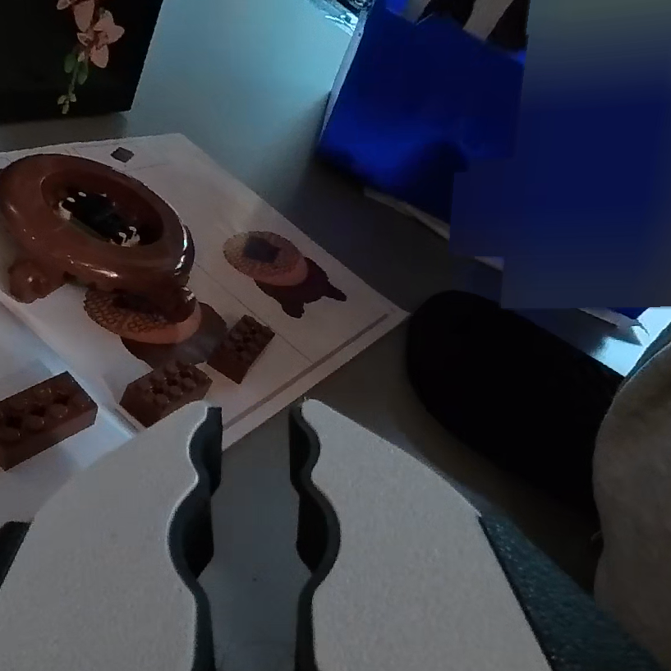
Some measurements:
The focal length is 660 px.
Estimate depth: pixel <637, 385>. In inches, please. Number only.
10.1
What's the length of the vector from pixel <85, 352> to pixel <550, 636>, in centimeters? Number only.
20.1
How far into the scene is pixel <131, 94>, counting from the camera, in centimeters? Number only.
39.1
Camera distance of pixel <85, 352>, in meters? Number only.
0.236
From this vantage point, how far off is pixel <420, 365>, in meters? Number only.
0.333
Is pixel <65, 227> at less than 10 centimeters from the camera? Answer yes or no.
No.
